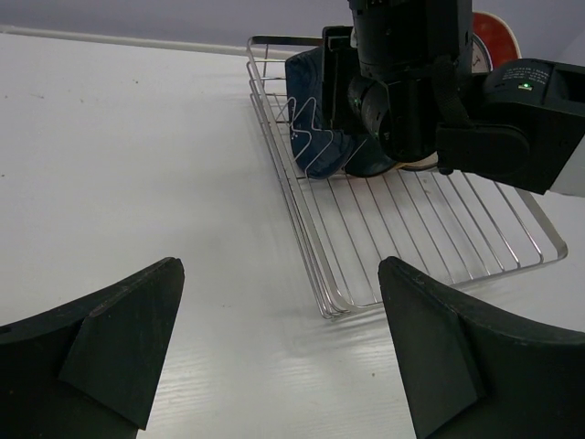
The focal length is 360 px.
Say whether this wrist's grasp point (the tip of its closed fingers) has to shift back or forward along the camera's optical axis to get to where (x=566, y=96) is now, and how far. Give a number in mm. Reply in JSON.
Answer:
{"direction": "forward", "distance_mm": 64}

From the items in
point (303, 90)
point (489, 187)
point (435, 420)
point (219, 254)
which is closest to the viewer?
point (435, 420)

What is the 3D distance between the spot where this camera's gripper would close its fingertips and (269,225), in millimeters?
317

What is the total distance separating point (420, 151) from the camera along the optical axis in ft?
0.851

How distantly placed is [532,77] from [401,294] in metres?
0.189

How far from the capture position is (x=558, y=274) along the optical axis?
53.6 centimetres

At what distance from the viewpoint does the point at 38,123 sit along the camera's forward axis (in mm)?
462

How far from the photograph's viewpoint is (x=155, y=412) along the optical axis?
1.089 ft

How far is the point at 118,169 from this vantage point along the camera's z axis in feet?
1.493

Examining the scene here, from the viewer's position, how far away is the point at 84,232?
403 millimetres

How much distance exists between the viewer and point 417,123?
24.6cm

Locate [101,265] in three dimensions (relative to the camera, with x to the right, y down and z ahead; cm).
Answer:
(-21.3, 4.5, 38.9)

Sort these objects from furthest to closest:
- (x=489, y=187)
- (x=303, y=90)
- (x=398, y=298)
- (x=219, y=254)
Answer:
1. (x=489, y=187)
2. (x=303, y=90)
3. (x=219, y=254)
4. (x=398, y=298)

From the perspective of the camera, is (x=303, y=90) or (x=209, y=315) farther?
(x=303, y=90)

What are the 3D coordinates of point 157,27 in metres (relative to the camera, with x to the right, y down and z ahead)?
(-0.236, -0.337, 0.607)

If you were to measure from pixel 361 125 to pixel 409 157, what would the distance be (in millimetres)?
105

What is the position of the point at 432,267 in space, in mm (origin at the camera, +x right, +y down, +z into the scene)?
(188, 58, 487)

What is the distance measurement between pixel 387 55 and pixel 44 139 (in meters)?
0.442

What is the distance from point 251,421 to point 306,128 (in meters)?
0.360

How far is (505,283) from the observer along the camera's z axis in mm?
505

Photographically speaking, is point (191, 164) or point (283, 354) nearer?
point (283, 354)

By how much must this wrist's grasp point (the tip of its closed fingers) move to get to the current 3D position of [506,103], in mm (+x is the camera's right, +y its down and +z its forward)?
(131, -88, 60)

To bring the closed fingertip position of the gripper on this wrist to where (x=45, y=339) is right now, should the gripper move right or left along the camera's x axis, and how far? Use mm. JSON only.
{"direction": "left", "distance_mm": 43}

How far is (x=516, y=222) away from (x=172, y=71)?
0.606 m

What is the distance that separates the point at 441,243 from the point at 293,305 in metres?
0.242

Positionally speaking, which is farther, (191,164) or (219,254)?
(191,164)

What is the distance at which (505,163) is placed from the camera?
0.727ft
